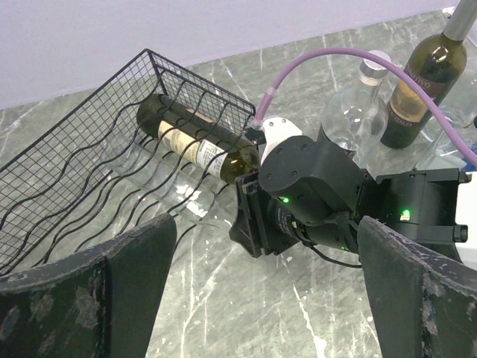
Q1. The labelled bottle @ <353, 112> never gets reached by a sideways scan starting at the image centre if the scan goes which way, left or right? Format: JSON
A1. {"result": "left"}

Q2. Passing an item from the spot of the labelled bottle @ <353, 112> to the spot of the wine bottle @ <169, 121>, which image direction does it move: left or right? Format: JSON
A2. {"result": "left"}

